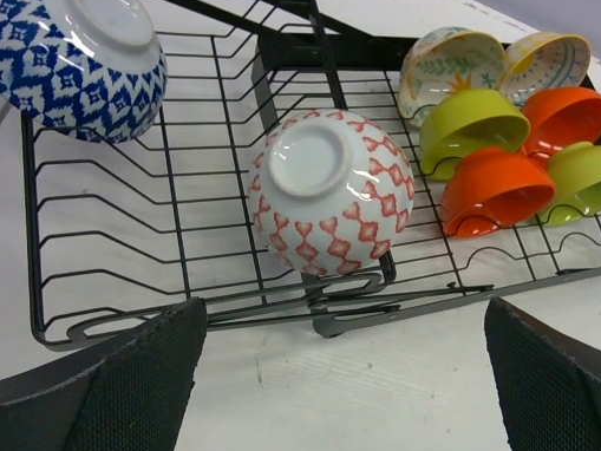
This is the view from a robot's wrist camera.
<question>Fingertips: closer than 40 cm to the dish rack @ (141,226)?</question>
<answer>yep</answer>
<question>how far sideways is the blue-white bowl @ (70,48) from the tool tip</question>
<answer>left 15.1 cm</answer>
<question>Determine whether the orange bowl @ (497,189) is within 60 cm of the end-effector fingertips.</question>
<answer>yep</answer>
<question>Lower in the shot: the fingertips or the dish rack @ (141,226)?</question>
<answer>the fingertips</answer>
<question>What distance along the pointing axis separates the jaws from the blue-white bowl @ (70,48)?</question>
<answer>16.7 cm</answer>
